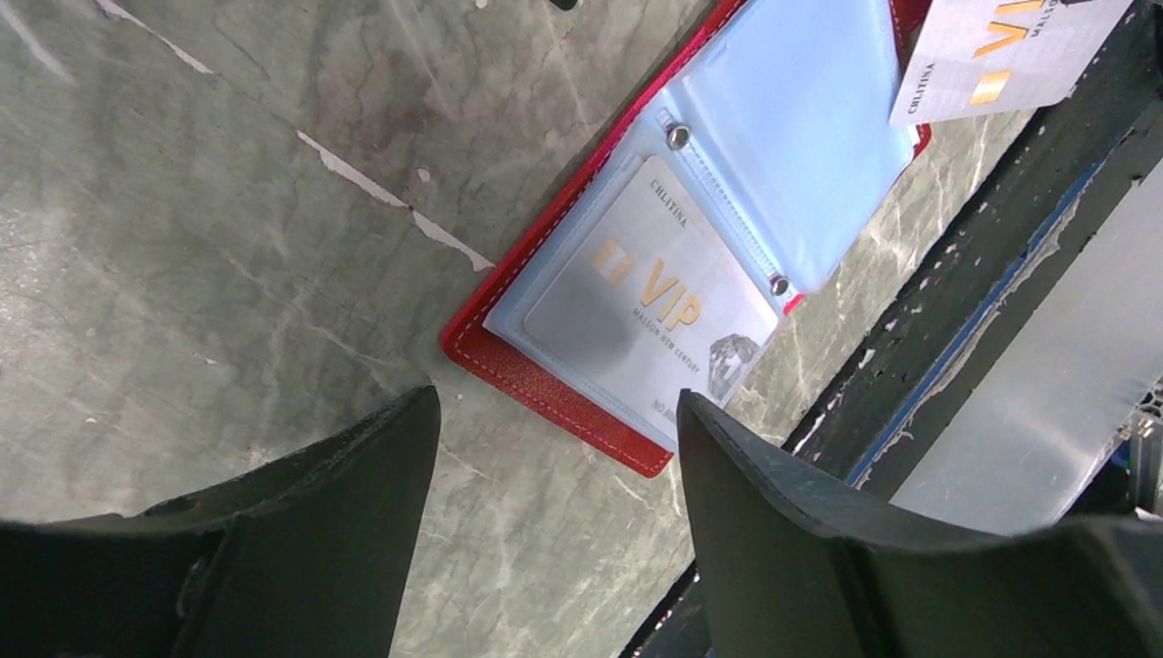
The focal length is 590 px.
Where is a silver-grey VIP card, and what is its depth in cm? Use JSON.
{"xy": [652, 315], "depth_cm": 16.6}
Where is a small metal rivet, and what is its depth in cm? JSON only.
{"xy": [680, 130], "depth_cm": 14.9}
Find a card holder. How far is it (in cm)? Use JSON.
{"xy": [785, 199], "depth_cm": 17.8}
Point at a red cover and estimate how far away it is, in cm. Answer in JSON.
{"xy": [477, 350], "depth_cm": 14.9}
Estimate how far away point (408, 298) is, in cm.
13.8
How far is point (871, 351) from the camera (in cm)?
26.0
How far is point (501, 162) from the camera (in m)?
0.14
